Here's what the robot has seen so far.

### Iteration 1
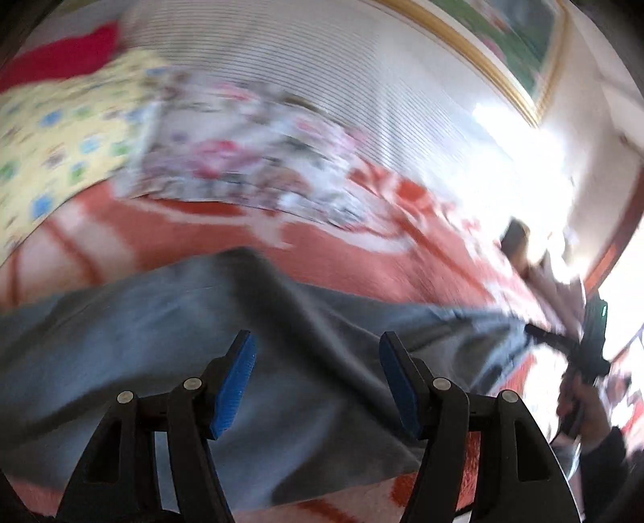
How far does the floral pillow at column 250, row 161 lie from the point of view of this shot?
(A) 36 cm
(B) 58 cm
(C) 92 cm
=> A
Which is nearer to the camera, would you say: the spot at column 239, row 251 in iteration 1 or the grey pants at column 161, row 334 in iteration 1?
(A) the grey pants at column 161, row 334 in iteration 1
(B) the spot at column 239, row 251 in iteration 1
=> A
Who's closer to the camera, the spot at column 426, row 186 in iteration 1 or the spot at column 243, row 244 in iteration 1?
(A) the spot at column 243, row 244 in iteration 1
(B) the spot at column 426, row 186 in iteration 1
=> A

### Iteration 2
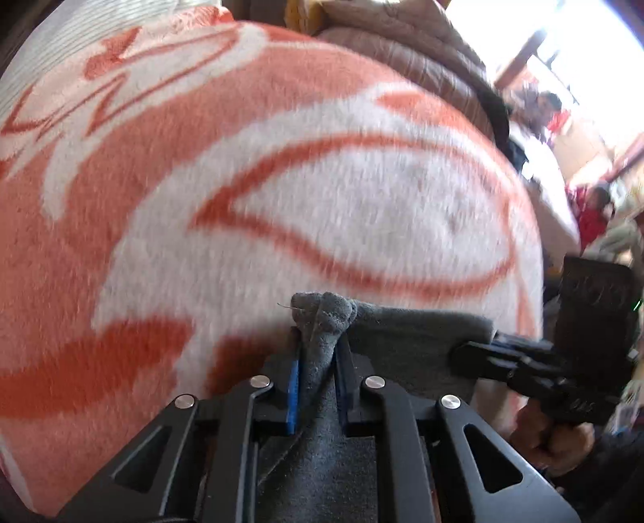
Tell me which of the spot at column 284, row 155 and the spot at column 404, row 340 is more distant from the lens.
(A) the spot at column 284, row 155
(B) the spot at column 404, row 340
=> A
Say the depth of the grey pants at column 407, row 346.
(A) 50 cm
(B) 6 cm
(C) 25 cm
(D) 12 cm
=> D

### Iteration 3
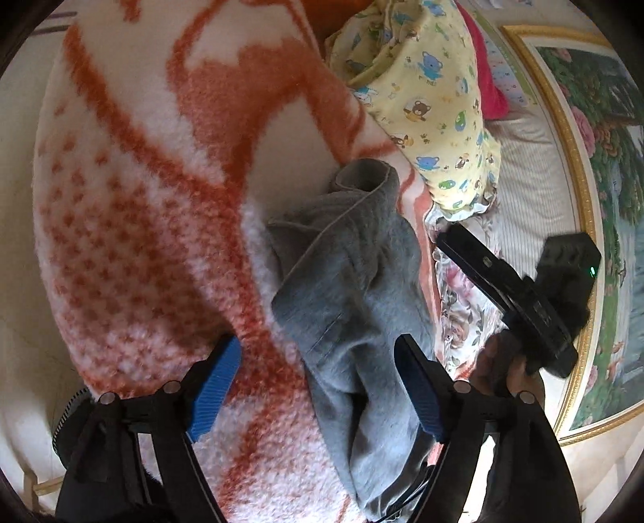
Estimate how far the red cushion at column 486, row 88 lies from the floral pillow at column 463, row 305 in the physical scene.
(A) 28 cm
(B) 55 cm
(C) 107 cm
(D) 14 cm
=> B
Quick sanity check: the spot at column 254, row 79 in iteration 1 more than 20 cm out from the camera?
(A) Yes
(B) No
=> A
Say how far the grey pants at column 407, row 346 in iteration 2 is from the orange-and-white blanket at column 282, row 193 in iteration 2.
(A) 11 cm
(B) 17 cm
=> A
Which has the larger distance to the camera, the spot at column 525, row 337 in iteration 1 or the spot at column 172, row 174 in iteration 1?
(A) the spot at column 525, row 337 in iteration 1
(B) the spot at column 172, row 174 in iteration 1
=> A
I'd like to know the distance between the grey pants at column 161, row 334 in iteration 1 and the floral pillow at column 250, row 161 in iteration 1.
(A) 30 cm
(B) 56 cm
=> A
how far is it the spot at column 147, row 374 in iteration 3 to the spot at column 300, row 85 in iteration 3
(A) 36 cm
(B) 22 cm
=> B
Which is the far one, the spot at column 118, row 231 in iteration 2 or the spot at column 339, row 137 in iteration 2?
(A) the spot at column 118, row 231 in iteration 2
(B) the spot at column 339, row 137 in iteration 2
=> B
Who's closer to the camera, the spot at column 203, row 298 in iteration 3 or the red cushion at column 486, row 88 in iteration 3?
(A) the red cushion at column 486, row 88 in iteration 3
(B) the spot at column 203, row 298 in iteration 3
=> B
